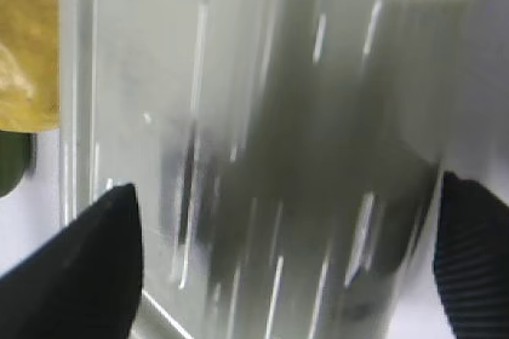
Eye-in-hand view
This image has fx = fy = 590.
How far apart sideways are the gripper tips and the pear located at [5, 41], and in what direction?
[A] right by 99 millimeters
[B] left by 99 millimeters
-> [B]
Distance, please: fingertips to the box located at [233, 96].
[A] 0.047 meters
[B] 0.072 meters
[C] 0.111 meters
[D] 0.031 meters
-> [D]
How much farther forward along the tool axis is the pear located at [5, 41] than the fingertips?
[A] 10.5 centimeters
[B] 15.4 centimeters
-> [A]
